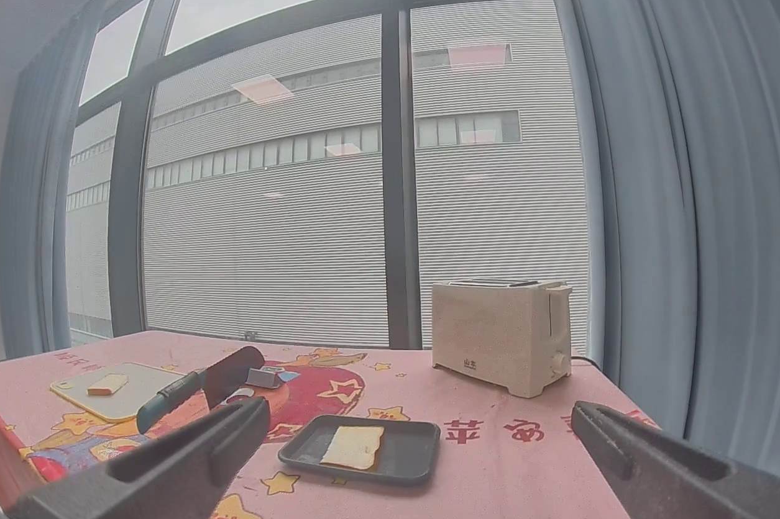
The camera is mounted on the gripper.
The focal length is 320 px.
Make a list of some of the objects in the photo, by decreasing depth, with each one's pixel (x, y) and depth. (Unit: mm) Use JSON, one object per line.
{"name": "beige toaster", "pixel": [515, 336], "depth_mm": 447}
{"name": "bread slice", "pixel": [353, 447], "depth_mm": 307}
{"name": "dark gray tray", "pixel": [406, 454], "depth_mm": 306}

